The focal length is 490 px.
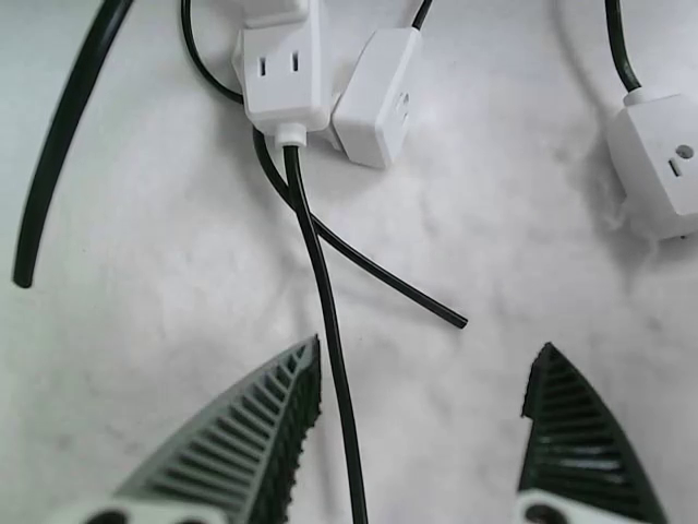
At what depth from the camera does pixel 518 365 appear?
6.73 inches

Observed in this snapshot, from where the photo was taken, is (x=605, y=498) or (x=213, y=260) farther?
(x=213, y=260)

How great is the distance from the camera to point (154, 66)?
0.677 ft

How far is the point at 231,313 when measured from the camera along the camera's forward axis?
0.179 meters

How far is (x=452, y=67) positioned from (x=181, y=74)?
0.362ft

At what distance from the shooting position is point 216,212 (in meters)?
0.188

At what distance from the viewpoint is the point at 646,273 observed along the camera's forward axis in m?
0.168

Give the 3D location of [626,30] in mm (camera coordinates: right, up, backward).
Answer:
(110, 87, -191)

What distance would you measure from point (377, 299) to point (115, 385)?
97 mm

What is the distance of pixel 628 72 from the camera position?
0.176 m

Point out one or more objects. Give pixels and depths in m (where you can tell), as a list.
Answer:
- two-slot socket (286,66): 0.165 m
- black cable (328,329)
- white block (376,92): 0.169 m

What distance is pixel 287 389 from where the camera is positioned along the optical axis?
0.357 feet

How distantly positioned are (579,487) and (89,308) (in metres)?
0.166

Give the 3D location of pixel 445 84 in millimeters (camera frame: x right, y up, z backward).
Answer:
(42, 69, -198)

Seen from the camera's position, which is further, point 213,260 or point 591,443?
point 213,260

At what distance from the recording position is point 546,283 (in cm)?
17.8

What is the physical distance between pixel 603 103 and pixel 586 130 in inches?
0.54

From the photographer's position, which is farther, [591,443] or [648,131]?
[648,131]
